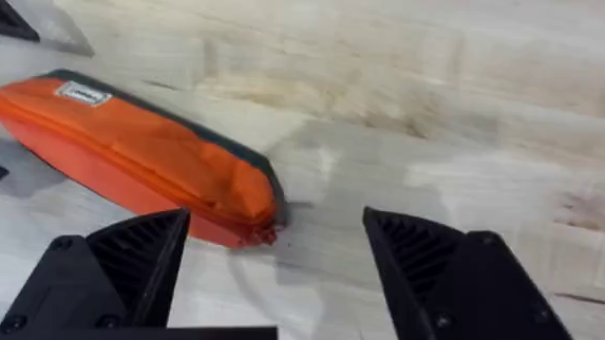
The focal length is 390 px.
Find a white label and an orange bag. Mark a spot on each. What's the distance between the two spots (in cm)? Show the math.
White label: pixel (73, 90), depth ≈ 30.2 cm
Orange bag: pixel (144, 156), depth ≈ 26.4 cm
Gap in the image plane ≈ 8.8 cm
Depth gap = 30.2 - 26.4 = 3.8 cm
Distance = √(gap in the image plane² + depth gap²) = √(8.8² + 3.8²) = 9.6 cm
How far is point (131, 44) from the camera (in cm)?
34.0
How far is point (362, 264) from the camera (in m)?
0.34
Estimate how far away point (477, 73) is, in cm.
31.9
